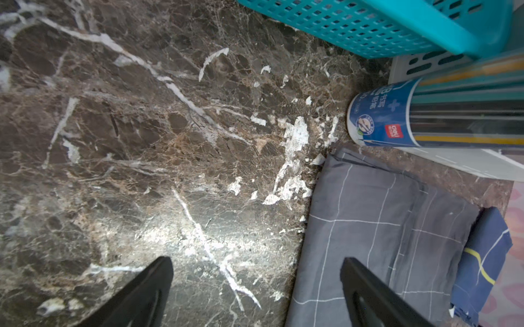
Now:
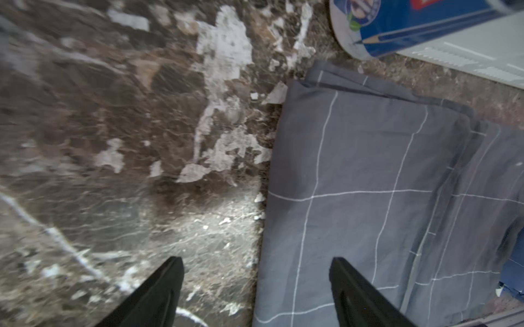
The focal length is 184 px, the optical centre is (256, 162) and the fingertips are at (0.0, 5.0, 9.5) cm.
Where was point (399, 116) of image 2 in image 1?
[381, 178]
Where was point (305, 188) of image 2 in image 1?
[332, 214]
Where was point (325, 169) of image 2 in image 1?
[342, 204]
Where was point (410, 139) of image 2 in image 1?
[387, 192]
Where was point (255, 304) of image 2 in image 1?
[295, 291]
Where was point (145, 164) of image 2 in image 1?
[250, 192]
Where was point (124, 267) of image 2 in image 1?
[225, 254]
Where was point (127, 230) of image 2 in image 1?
[232, 230]
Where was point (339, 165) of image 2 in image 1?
[349, 203]
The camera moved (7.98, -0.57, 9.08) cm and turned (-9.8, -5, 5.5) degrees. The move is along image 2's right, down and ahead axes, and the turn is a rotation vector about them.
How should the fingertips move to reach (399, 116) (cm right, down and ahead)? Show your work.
Same point in image 1: (381, 178)
Lens distortion: small, but non-square pixels can throw off triangulation
Depth ≈ 13.4 cm
Right of the camera ≈ 10.5 cm
Down from the camera ≈ -3.2 cm
Offset = (right, down, depth) − fingertips = (10.5, -3.2, 13.4) − (0.0, 5.0, 9.5) = (10.5, -8.2, 3.9) cm
Between the fingers? no
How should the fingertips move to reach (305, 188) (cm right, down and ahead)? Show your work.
Same point in image 1: (332, 214)
Lens distortion: small
Without the rotation = (332, 214) rotated by (9.8, 5, -5.5) degrees = (352, 174)
Parallax in x = 352 − 305 = 47 px
Pixels from centre = 352 − 256 = 96 px
Depth = (focal length × move right − pixels from centre × move ahead) / parallax = (184 × 7.98 − 96 × 9.08) / 47 = (1468.32 − 871.68) / 47 = 596.64 / 47 = 12.7 cm
Right of the camera = (x − centre x) × depth / focal length = (305 − 256) × 12.7 / 184 = 3.4 cm
Down from the camera = (y − centre y) × depth / focal length = (188 − 162) × 12.7 / 184 = 1.8 cm
Offset = (right, down, depth) − fingertips = (3.4, 1.8, 12.7) − (0.0, 5.0, 9.5) = (3.4, -3.2, 3.2) cm
Between the fingers? no
